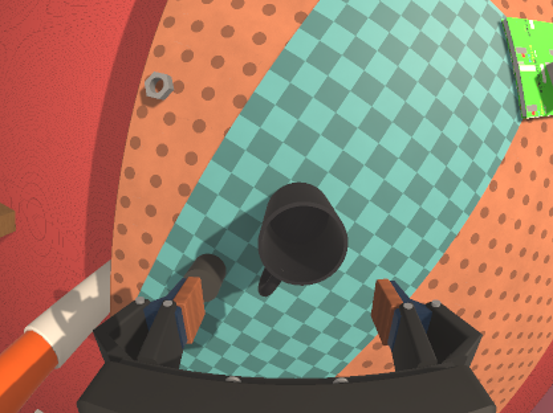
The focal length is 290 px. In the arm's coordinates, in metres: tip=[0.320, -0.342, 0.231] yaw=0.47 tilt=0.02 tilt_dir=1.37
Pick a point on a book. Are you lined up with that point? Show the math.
Book: at (533, 61)
Spot straight below the gripper: (287, 224)
Offset right in the picture: about 0.304 m
Offset up in the picture: about 0.200 m
Picture right, in the arm's axes = (cos(yaw), sin(yaw)) = (cos(0.47), sin(0.47)) = (0.892, 0.453)
Picture up, in the arm's axes = (-sin(yaw), cos(yaw)) = (-0.453, 0.892)
Move = offset right * picture right + offset up * picture up = 0.304 * (0.892, 0.453) + 0.200 * (-0.453, 0.892) = (0.181, 0.316) m
New position = tip + move = (0.320, -0.342) + (0.181, 0.316) = (0.501, -0.026) m
Length of the move = sqrt(0.181^2 + 0.316^2) = 0.364 m
Lined up (within 0.02 m)? 0.364 >= 0.02, so no
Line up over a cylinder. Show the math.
Cylinder: at (208, 274)
Spot straight below the gripper: (287, 224)
Offset right in the picture: about -0.074 m
Offset up in the picture: about -0.041 m
Picture right, in the arm's axes = (cos(yaw), sin(yaw)) = (cos(0.47), sin(0.47)) = (0.892, 0.453)
Picture up, in the arm's axes = (-sin(yaw), cos(yaw)) = (-0.453, 0.892)
Move = offset right * picture right + offset up * picture up = -0.074 * (0.892, 0.453) + (-0.041) * (-0.453, 0.892) = (-0.047, -0.070) m
New position = tip + move = (0.320, -0.342) + (-0.047, -0.070) = (0.273, -0.412) m
Length of the move = sqrt((-0.047)^2 + (-0.070)^2) = 0.084 m
Lined up before moving (within 0.02 m)? 0.084 >= 0.02, so no
